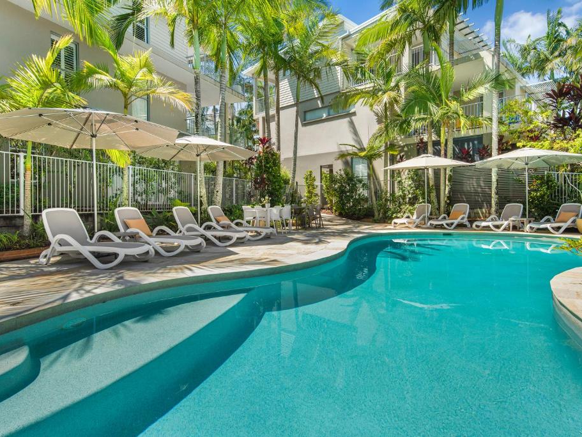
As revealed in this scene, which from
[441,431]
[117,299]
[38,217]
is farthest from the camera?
[38,217]

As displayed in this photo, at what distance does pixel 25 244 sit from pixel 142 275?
148 inches

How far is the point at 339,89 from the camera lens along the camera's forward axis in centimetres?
2099

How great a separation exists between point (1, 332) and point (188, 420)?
217 cm

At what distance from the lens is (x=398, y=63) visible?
18779 millimetres

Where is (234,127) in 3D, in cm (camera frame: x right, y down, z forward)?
(-278, -442, 1733)

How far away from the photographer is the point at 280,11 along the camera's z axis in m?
11.4

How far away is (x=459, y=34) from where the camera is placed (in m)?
20.6

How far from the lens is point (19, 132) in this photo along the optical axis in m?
6.32

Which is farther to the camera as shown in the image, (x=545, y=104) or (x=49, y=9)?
(x=545, y=104)

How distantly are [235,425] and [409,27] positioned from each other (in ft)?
59.1

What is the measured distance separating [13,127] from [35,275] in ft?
8.93

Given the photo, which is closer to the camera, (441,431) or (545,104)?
(441,431)

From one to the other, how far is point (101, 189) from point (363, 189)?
1229 cm

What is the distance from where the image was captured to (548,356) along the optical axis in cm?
336

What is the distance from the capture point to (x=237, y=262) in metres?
6.35

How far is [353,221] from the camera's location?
17331 mm

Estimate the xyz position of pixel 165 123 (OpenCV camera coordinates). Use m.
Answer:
(-5.70, -4.30, 16.04)

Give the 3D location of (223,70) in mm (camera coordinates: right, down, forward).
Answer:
(-2178, -4781, 11523)

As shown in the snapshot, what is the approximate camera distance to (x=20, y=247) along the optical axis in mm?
7061

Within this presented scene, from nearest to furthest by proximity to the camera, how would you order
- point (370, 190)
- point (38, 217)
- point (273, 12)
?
1. point (38, 217)
2. point (273, 12)
3. point (370, 190)

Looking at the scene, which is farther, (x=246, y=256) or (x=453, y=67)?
(x=453, y=67)

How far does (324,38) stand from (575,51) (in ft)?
50.8
